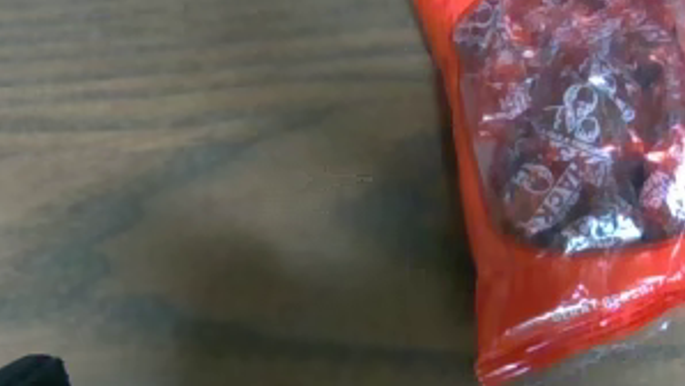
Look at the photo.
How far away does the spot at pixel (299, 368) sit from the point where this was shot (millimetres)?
194 millimetres or so.
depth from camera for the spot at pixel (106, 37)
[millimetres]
The depth is 227 millimetres.
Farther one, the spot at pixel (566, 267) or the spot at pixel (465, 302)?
The spot at pixel (465, 302).
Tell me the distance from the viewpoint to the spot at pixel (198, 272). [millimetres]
Roughly 203 millimetres.
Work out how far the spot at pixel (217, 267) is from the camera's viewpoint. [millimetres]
Roughly 203 millimetres from the viewpoint.
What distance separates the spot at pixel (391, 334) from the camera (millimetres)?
Around 194 millimetres.
